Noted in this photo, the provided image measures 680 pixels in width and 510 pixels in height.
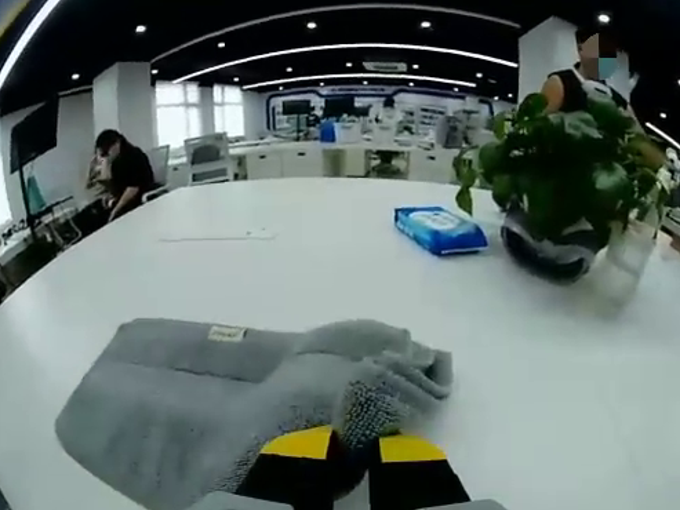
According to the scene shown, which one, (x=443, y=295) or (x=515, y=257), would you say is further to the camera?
(x=515, y=257)

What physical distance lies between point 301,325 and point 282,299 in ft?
0.196

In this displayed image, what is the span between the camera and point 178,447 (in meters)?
0.151

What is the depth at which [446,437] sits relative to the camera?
17.1cm

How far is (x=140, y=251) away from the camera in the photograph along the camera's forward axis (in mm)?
517

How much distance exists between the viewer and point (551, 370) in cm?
21.6

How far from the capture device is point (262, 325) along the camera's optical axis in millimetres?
298

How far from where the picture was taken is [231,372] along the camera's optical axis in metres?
0.222

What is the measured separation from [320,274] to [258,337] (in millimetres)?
159

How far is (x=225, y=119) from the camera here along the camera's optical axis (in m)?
5.469

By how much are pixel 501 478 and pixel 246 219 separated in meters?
0.646

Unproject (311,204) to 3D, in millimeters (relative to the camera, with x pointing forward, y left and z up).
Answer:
(731, 73, 128)

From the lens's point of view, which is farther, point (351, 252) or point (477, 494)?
point (351, 252)

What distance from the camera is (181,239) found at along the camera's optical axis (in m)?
0.560

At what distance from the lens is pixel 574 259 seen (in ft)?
1.118

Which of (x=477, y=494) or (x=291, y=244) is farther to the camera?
(x=291, y=244)

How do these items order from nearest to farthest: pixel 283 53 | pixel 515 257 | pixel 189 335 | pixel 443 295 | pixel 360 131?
1. pixel 189 335
2. pixel 443 295
3. pixel 515 257
4. pixel 360 131
5. pixel 283 53

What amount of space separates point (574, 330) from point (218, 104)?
659.6 cm

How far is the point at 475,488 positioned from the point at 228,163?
2.792 metres

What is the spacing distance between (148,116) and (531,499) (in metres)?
4.519

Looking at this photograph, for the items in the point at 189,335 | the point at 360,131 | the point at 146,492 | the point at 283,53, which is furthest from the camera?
the point at 283,53

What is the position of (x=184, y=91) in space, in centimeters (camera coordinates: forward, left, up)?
(428.6, 289.2, 316.8)

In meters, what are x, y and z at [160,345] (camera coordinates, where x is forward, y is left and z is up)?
(0.249, 0.186, -0.087)
